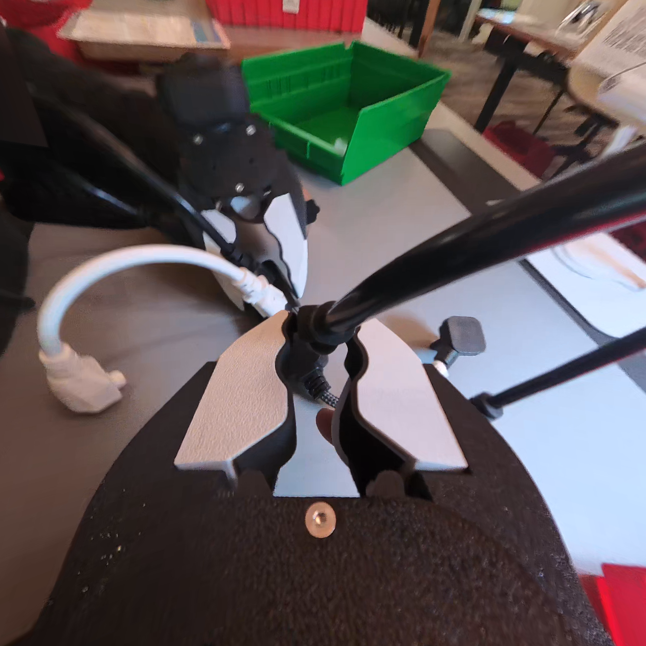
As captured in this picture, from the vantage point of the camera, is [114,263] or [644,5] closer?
[114,263]

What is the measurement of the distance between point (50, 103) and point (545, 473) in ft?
1.813

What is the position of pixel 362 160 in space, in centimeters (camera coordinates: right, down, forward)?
(5.9, -24.4, 40.7)

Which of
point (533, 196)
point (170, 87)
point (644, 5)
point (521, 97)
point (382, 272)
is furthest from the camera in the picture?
point (521, 97)

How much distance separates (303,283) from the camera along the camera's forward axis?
263 mm

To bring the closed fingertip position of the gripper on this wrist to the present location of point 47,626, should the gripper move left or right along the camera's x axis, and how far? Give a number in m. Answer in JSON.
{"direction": "left", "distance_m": 0.041}

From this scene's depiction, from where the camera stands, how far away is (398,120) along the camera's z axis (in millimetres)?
414

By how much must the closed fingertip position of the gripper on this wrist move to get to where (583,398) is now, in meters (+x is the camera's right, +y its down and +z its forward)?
(0.247, 0.080, 0.112)

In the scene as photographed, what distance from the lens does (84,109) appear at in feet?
0.887

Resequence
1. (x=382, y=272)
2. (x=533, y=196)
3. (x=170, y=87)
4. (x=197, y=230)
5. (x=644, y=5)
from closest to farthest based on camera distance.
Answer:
1. (x=533, y=196)
2. (x=382, y=272)
3. (x=170, y=87)
4. (x=197, y=230)
5. (x=644, y=5)

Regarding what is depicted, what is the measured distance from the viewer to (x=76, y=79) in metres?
0.265

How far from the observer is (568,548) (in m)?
0.048

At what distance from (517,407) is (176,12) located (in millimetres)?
1103

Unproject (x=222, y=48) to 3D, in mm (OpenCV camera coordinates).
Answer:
(-207, -566, 559)

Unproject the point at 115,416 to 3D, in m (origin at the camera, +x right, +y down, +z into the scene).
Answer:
(-0.159, 0.072, 0.208)

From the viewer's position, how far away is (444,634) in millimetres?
37

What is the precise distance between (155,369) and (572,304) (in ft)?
1.473

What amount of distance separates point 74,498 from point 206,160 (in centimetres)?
25.3

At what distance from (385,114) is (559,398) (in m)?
0.398

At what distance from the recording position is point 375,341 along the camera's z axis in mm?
101

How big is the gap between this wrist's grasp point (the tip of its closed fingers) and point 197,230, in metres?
0.149

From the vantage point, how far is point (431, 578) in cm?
4.2

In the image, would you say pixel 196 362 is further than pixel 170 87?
Yes

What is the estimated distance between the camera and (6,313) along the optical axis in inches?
9.50

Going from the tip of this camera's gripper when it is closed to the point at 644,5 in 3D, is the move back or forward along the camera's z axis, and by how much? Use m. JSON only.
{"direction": "forward", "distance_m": 0.117}

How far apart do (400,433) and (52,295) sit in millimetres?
169

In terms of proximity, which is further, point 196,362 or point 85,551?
point 196,362
